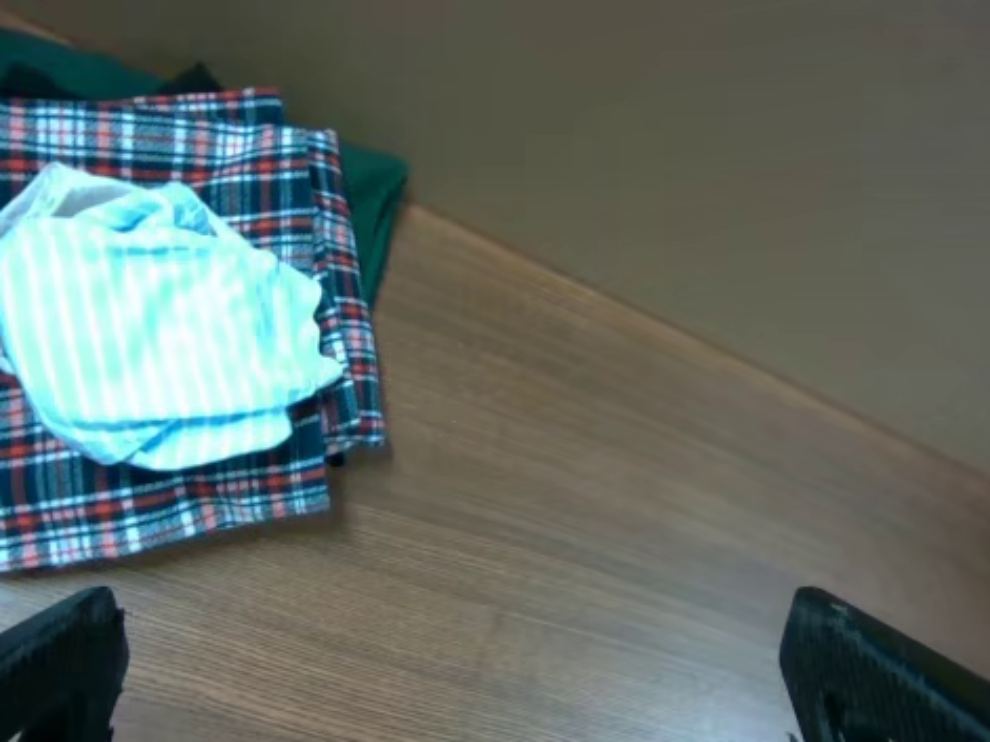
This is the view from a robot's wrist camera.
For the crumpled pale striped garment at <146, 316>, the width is 18 centimetres.
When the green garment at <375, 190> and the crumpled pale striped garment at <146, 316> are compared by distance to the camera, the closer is the crumpled pale striped garment.
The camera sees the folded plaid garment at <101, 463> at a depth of 32 centimetres.
